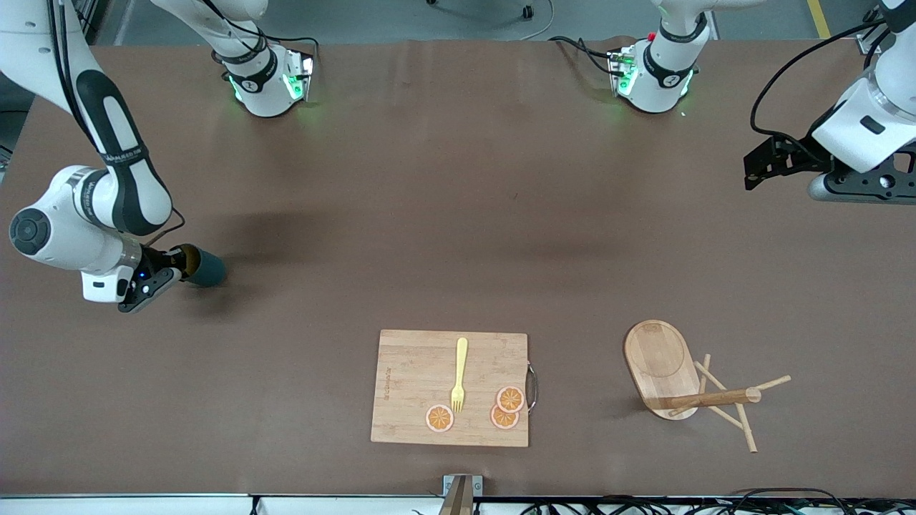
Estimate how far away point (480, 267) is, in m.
1.129
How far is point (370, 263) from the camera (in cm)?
113.9
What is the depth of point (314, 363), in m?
1.059
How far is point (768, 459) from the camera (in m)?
0.968
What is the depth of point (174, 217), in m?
1.187
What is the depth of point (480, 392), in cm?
101.2
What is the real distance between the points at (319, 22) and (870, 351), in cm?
260.3
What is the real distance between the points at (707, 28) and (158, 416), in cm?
147.5
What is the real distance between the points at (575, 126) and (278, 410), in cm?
101.0
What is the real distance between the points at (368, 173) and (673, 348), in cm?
84.5
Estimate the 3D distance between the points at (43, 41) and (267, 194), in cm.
60.1
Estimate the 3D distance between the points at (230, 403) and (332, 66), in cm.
93.5
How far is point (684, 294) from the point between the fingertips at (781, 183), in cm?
47.6
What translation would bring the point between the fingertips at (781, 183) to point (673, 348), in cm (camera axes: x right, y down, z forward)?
1.9, 30.6, 37.8
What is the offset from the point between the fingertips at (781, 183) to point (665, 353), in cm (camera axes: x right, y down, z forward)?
0.0, 31.6, 37.2
